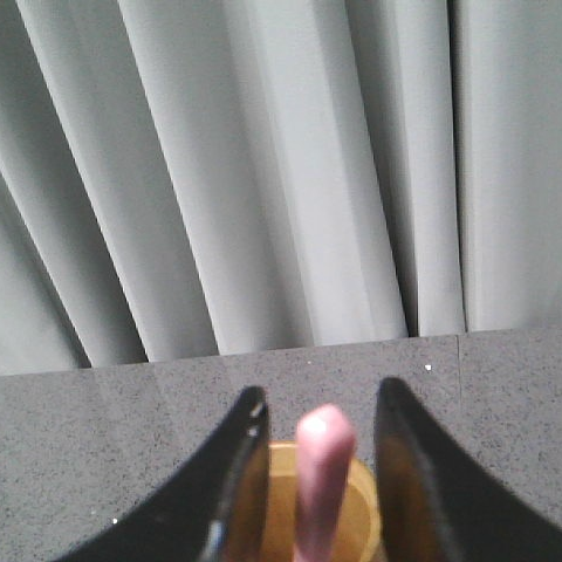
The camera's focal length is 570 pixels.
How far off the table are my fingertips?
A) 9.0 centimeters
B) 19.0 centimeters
B
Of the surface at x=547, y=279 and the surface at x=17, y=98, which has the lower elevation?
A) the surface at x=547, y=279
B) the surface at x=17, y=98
A
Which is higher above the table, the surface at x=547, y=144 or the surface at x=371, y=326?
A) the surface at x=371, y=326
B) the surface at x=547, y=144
B
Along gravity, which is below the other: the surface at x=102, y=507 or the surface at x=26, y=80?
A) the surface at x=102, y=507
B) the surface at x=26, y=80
A
